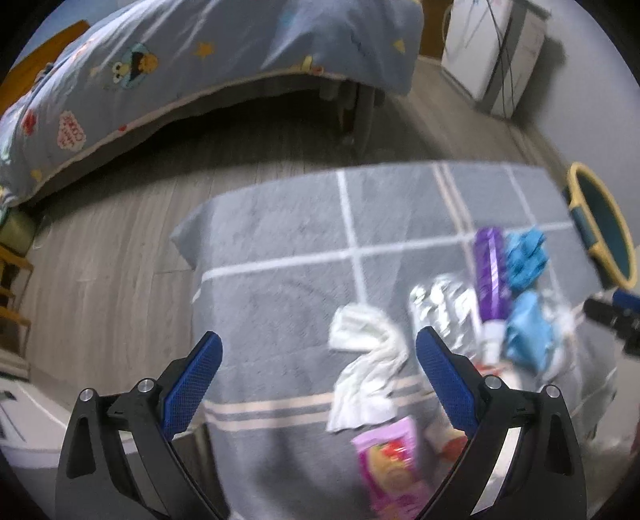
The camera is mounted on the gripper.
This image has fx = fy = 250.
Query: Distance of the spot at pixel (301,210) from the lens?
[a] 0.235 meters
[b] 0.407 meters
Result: [a]
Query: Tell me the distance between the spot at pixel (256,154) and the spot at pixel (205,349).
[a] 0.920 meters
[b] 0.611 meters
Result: [b]
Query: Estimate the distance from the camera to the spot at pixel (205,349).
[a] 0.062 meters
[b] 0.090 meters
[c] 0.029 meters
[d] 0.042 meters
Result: [b]
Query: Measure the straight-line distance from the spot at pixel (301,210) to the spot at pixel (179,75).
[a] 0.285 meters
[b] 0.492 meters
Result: [b]
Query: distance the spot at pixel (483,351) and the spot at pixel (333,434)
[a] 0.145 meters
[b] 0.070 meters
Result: [a]
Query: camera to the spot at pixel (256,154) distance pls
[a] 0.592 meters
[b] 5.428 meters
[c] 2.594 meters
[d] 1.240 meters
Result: [a]
